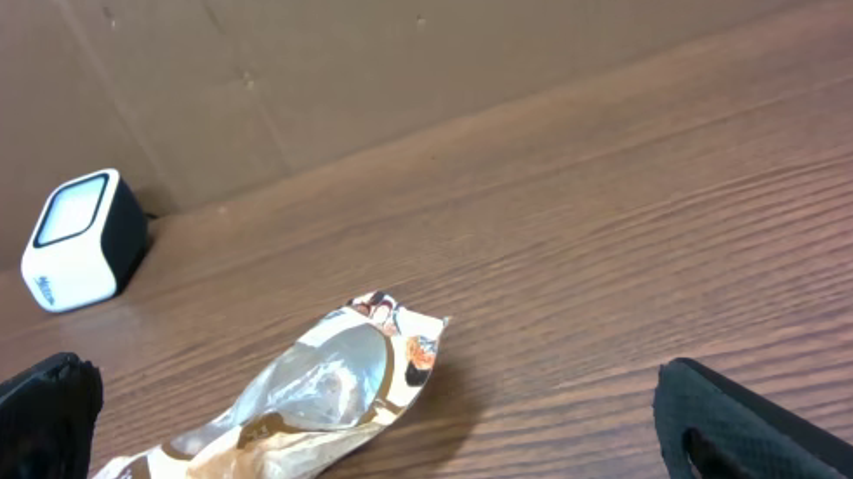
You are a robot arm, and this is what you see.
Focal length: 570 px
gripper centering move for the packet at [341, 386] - Left: 2.3 cm / down: 13.3 cm.
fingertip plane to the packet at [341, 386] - 13.4 cm.
